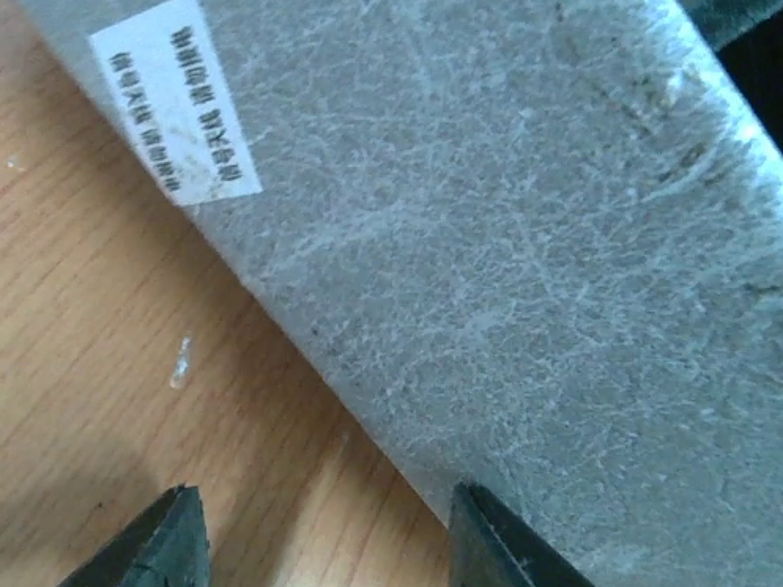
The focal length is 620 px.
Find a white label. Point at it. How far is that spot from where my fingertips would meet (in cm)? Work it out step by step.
Where the fingertips would meet: pixel (326, 526), depth ≈ 9.5 cm
White label: pixel (172, 93), depth ≈ 8.5 cm
Forward = object depth - fingertip depth = 8.5 - 9.5 = -1.0 cm
Right of the fingertips ≈ -2.1 cm
Down from the fingertips ≈ -6.3 cm
Straight-line distance = √(forward² + right² + down²) = √((-1.0)² + (-2.1)² + (-6.3)²) = 6.7 cm
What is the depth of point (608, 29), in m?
0.062
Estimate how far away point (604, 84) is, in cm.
6.4
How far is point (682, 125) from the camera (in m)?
0.063
